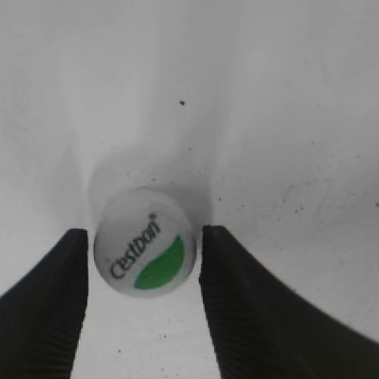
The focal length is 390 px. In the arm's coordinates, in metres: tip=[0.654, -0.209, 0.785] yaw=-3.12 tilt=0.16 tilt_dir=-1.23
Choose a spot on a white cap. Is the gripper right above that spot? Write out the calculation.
White cap: at (145, 254)
Spot straight below the gripper: (145, 256)
Offset right in the image ~ 0.000 m
Offset up in the image ~ 0.006 m
Image right, in the arm's axes = (cos(yaw), sin(yaw)) = (cos(-3.12), sin(-3.12)) = (-1.000, -0.022)
Image up, in the arm's axes = (-sin(yaw), cos(yaw)) = (0.022, -1.000)
Move = offset right * image right + offset up * image up = 0.000 * (-1.000, -0.022) + 0.006 * (0.022, -1.000) = (0.000, -0.006) m
Goal = tip + move = (0.654, -0.209) + (0.000, -0.006) = (0.654, -0.215) m
Length of the move = sqrt(0.000**2 + (-0.006)**2) = 0.006 m
Lined up (within 0.02 m)? 0.006 < 0.02, so yes
